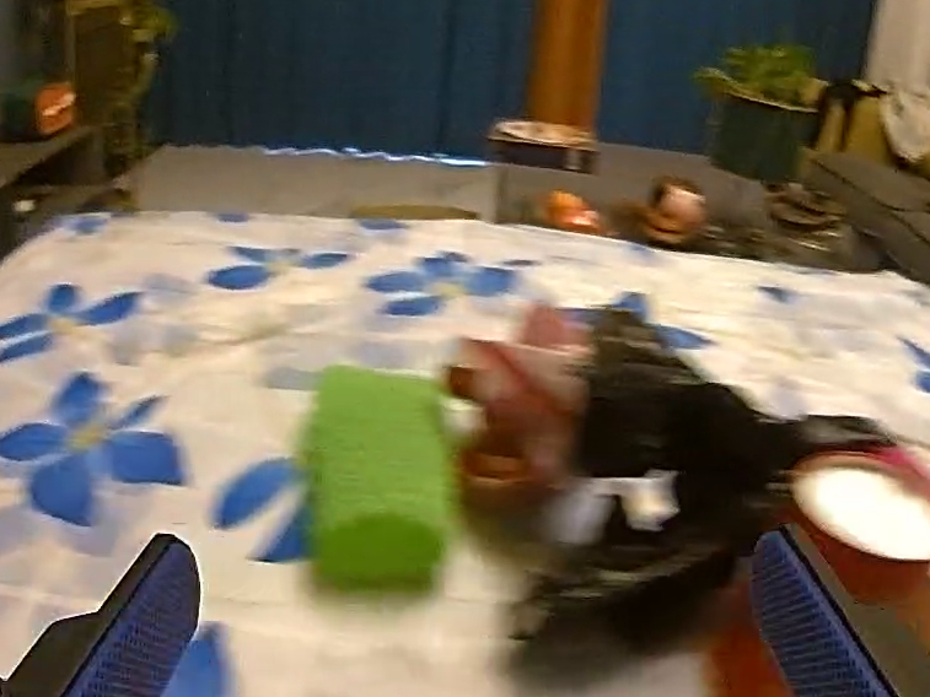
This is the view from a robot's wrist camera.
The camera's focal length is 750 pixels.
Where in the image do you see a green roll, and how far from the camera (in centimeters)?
(377, 476), 26.5 cm
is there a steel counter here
No.
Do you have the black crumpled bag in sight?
Yes.
